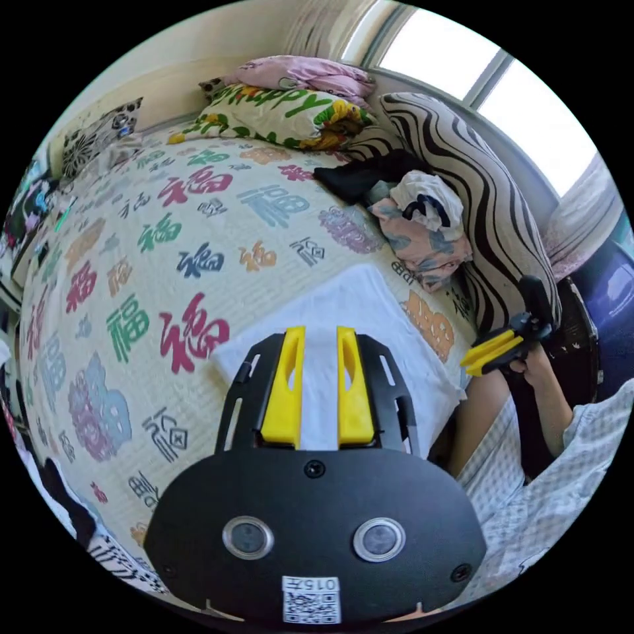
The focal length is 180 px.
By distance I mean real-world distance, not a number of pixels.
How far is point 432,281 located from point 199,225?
537mm

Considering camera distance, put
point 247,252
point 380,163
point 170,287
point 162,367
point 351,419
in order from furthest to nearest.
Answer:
1. point 380,163
2. point 247,252
3. point 170,287
4. point 162,367
5. point 351,419

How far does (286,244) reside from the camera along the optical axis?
13.19 inches

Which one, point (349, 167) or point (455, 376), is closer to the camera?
point (455, 376)

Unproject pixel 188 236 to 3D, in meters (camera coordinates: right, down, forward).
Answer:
(-0.257, -0.171, 0.283)

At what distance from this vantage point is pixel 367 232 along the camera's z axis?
42.0cm

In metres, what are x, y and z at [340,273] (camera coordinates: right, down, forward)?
(0.039, -0.095, 0.344)

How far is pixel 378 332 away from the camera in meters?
0.320

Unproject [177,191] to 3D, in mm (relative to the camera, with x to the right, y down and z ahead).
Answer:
(-372, -343, 319)

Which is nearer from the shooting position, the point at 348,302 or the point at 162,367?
the point at 162,367

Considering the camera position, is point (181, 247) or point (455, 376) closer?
point (181, 247)

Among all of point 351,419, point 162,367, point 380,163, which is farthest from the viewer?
point 380,163

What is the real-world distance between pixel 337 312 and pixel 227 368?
194 mm

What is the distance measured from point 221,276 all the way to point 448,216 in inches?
18.89

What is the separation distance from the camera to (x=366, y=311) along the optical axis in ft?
1.086

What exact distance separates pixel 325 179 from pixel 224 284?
43.7 cm

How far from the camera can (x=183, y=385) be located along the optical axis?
0.207 metres

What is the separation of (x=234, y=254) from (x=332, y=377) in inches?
10.49

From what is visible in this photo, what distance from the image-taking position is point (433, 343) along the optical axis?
0.349 meters

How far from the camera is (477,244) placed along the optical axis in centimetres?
33.6

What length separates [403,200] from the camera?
1.223 feet

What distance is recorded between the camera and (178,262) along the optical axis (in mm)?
260

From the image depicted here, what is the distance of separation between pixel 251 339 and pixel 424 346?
0.311m
